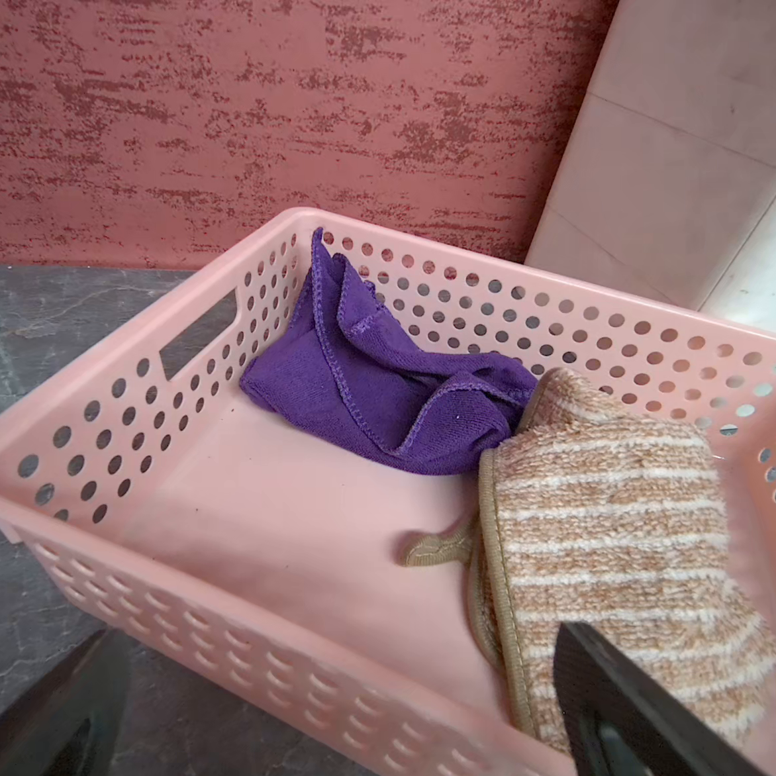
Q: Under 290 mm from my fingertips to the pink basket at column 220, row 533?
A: yes
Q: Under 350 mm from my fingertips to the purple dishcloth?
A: yes
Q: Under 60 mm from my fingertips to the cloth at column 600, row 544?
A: no
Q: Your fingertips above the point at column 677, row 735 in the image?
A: yes
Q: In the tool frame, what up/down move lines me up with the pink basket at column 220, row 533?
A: 68 mm down
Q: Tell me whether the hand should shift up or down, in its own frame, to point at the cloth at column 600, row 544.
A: down
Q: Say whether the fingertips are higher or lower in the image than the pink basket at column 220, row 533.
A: lower
